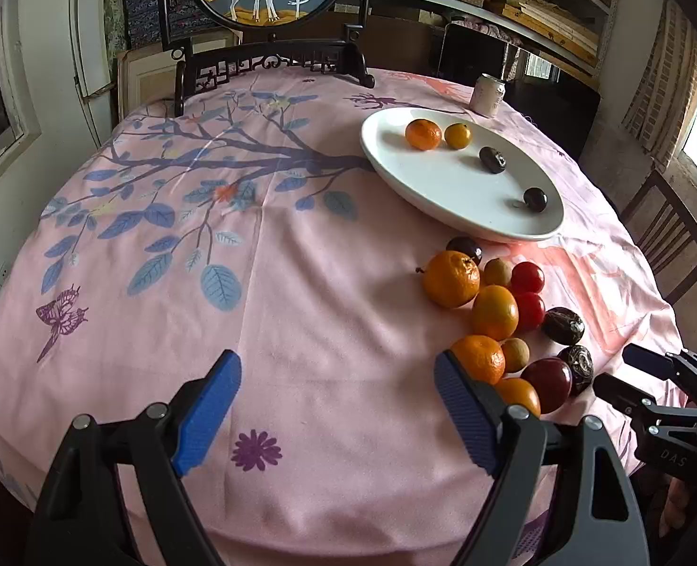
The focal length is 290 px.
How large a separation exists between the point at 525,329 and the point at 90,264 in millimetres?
364

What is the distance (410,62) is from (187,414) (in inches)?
53.02

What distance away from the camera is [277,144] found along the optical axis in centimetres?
30.6

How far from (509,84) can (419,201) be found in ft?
8.99

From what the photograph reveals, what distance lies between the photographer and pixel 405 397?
0.16 m

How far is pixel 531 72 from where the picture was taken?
173.3 centimetres

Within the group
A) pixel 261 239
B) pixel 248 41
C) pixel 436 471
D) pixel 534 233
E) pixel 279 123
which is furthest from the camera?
pixel 248 41

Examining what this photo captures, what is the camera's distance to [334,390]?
160 mm

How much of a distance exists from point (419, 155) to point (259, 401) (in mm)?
305

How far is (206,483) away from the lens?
11.3 cm

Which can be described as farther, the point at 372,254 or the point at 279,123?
the point at 279,123

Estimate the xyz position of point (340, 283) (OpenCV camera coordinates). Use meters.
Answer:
(-0.005, 0.000, 0.204)

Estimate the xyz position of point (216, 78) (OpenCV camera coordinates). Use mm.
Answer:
(-244, -383, 403)

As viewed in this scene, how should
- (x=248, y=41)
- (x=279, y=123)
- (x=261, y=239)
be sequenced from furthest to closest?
(x=248, y=41) → (x=279, y=123) → (x=261, y=239)

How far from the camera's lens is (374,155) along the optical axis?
24.6 centimetres

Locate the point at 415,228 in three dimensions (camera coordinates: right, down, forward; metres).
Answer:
(0.059, -0.047, 0.247)

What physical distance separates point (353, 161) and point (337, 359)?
0.22 meters

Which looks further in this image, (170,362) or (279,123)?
(279,123)

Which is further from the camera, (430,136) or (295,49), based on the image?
(295,49)

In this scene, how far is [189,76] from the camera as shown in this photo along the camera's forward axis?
1.196 ft

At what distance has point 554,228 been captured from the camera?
23.6 centimetres

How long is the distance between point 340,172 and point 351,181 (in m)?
0.02

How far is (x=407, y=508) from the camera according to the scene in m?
0.12
